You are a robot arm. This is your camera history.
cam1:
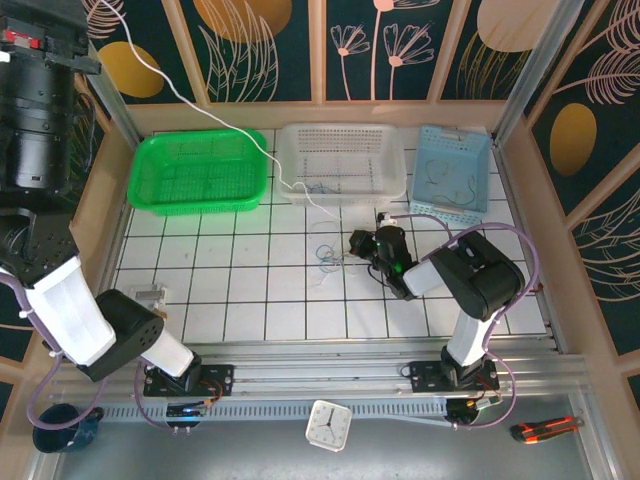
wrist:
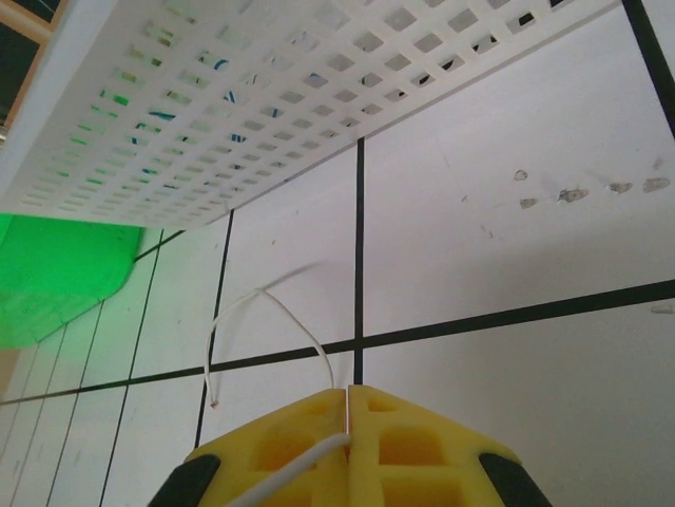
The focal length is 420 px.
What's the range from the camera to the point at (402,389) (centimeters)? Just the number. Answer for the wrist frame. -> 12.7
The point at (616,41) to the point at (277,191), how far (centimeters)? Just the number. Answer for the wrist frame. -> 15.2
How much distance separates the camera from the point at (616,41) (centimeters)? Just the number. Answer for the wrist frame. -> 11.4
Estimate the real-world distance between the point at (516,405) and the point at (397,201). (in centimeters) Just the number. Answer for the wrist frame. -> 8.0
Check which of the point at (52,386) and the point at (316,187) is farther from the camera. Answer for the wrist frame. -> point at (52,386)
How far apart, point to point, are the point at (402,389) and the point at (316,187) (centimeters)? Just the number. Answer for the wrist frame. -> 10.3
